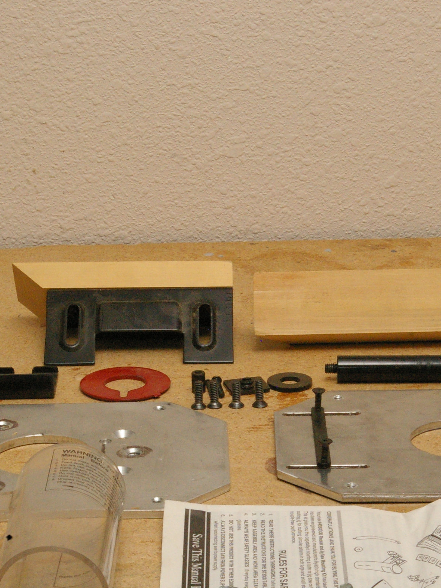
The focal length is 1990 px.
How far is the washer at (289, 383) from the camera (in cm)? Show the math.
Edge pixels: (267, 382), (312, 382)
True span ≈ 3.4 cm
Span in pixels = 312 - 267 = 45 px
Depth = focal length * true span / span in pixels = 1990 * 3.4 / 45 = 150.4 cm
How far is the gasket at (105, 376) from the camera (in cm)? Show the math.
Edge pixels: (79, 385), (170, 382)
True span ≈ 6.9 cm
Span in pixels = sqrt((170 - 79)^2 + (385 - 382)^2) = 91 px
Depth = focal length * true span / span in pixels = 1990 * 6.9 / 91 = 150.9 cm
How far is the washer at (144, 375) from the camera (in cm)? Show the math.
Edge pixels: (79, 386), (170, 382)
True span ≈ 6.9 cm
Span in pixels = sqrt((170 - 79)^2 + (386 - 382)^2) = 91 px
Depth = focal length * true span / span in pixels = 1990 * 6.9 / 91 = 150.9 cm
